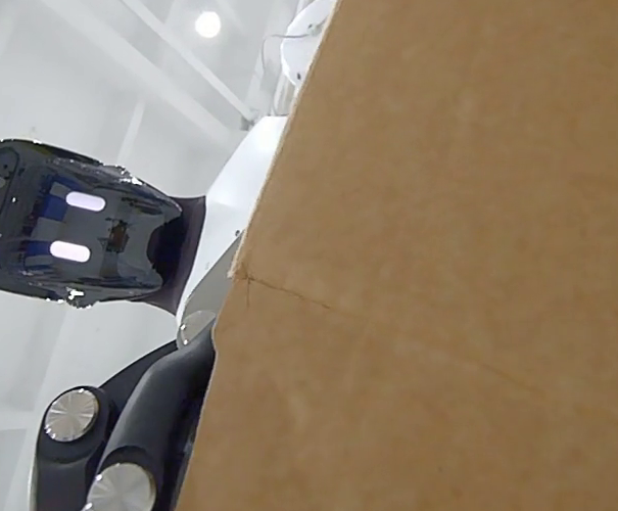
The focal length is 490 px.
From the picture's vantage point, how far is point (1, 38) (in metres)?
3.89

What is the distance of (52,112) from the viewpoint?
4.45m

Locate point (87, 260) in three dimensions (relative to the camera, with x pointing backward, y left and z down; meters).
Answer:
(-0.494, 0.222, 0.002)

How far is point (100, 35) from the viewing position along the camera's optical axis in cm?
409.0

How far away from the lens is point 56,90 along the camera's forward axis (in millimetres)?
4415

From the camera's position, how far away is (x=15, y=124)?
13.913 ft

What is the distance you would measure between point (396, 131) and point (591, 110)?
2.8 cm

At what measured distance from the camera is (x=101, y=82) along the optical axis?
4708 mm

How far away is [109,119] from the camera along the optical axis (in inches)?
192.77

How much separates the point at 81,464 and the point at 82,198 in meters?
0.47

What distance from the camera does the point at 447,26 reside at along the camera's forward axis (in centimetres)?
7.0

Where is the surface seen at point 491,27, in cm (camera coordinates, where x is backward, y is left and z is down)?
(-6.8, -2.7, -3.4)

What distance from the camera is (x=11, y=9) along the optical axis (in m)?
3.87

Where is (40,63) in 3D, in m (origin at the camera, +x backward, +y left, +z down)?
(-4.240, 2.486, -1.726)

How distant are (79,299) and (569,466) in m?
0.53
